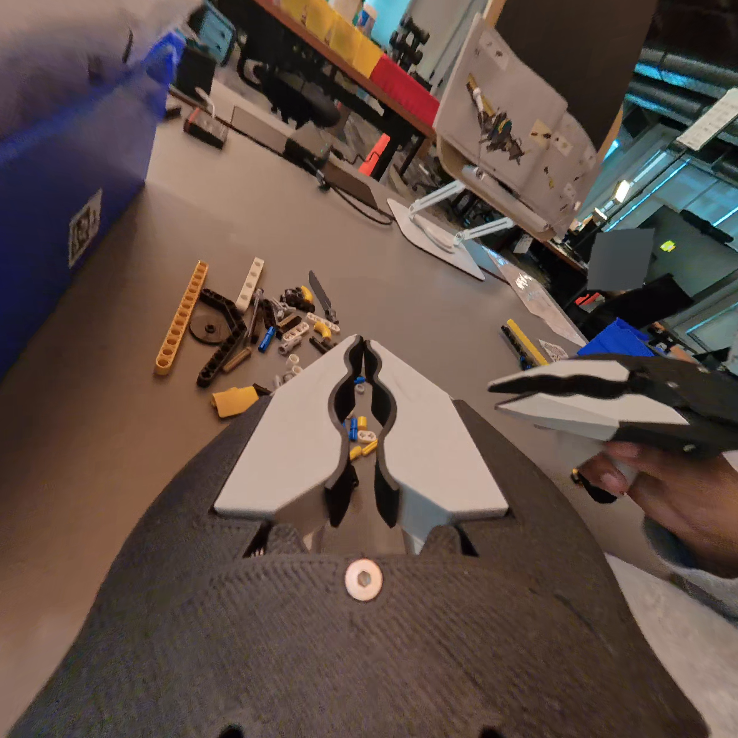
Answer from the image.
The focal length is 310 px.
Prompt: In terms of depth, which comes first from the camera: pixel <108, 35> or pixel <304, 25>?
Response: Pixel <108, 35>.

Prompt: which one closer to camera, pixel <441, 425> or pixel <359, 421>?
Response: Pixel <441, 425>.

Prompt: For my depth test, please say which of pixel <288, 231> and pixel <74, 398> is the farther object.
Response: Pixel <288, 231>.

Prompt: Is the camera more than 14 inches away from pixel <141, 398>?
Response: No.

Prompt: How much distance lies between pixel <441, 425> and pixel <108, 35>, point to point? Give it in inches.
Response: Approximately 7.9 inches.

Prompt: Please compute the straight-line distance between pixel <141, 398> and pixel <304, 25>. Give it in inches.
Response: Approximately 69.2 inches.

